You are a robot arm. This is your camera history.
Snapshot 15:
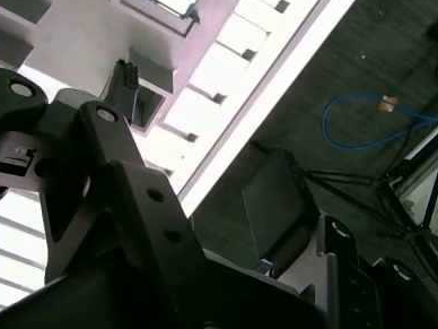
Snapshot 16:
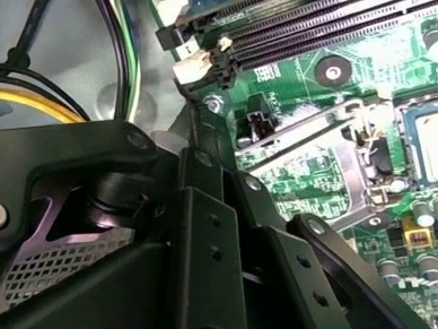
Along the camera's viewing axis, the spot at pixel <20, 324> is 5.8 centimetres out.
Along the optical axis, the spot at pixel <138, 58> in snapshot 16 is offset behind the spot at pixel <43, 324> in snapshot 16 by 10.7 centimetres.
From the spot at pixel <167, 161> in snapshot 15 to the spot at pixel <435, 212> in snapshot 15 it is 126.1 centimetres.
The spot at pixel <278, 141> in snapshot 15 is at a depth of 139.3 centimetres.
